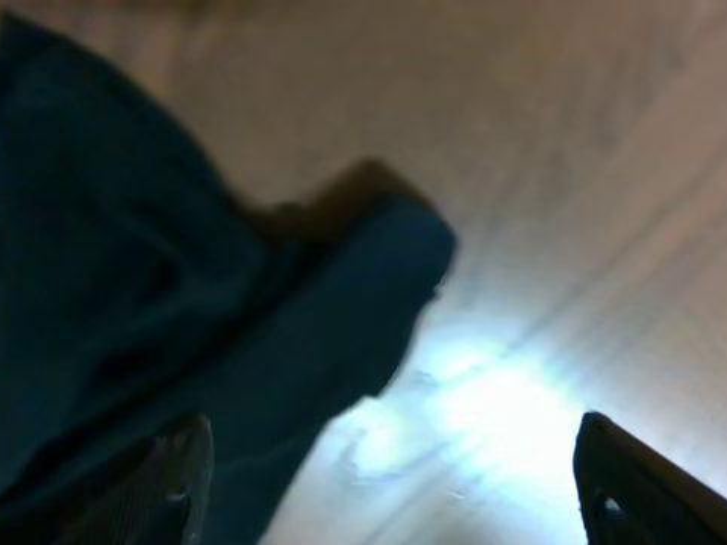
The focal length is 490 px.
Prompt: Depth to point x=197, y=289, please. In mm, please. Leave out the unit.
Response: 218

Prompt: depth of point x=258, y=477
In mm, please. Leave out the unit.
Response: 268

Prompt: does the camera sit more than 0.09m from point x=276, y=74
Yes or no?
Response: Yes.

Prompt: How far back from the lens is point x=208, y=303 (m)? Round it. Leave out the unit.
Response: 0.22

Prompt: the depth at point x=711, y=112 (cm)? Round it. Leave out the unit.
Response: 25

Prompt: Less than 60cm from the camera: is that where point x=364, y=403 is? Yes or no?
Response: Yes.

